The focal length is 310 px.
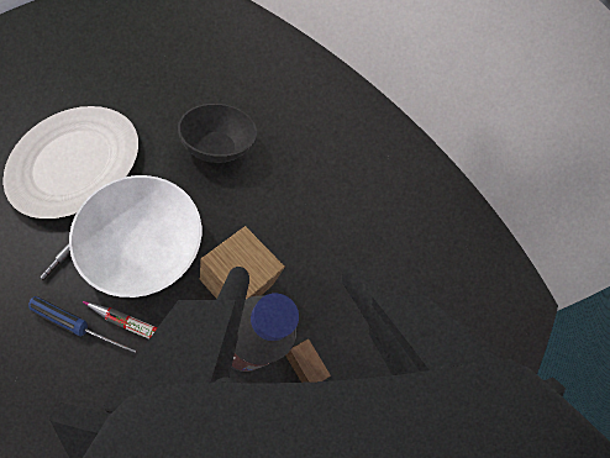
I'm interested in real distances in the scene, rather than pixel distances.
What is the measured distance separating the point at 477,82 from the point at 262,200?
47.7 centimetres

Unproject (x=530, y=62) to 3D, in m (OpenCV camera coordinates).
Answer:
(0.407, -0.300, 0.407)

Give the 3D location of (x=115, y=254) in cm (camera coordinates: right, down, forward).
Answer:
(-21.2, 2.7, 30.6)

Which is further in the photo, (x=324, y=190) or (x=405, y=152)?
(x=405, y=152)

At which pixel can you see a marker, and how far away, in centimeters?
(124, 320), 26.7 centimeters

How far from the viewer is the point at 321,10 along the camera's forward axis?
0.658 metres

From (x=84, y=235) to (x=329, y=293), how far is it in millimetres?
296

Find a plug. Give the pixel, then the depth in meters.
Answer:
(57, 261), 0.273 meters

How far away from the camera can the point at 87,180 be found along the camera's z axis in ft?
1.102

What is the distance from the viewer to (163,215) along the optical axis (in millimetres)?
345

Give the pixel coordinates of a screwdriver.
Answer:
(64,319)

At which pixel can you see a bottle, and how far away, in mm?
(269, 326), 191 mm

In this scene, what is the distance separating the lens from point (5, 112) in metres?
0.341

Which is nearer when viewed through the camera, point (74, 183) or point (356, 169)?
point (74, 183)

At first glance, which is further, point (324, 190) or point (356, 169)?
point (356, 169)

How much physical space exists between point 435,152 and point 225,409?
2.243 feet

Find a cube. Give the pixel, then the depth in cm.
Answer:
[243, 256], 29.9 cm

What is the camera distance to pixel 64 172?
330 mm

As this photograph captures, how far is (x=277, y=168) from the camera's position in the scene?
0.448 metres

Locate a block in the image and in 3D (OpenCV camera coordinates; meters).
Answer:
(308, 363), at (0.005, 0.137, 0.300)

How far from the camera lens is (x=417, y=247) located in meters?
0.464

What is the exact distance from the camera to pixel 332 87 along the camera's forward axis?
0.617 metres

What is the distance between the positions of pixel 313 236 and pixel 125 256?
0.234 metres
